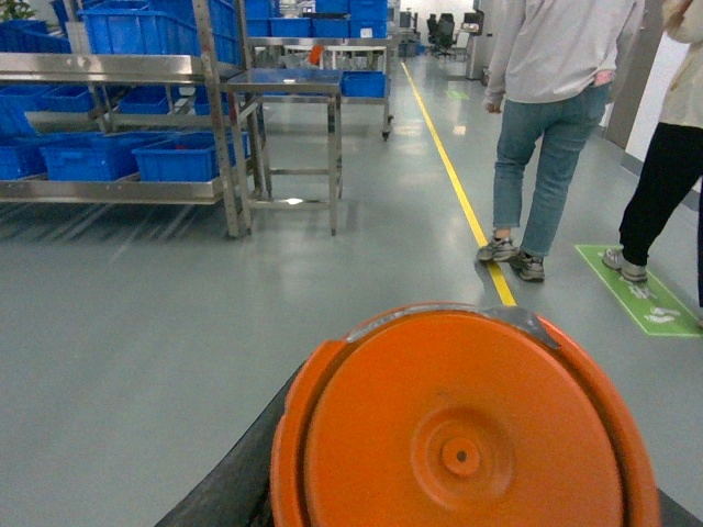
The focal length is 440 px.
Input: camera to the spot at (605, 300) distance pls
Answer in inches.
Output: 75 in
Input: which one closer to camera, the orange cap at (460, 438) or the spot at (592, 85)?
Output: The orange cap at (460, 438)
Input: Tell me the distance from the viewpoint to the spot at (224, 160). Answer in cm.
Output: 214 cm
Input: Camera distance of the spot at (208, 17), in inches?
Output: 72 in
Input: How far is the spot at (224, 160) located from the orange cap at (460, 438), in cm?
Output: 225 cm
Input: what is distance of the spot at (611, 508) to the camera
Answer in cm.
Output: 6 cm
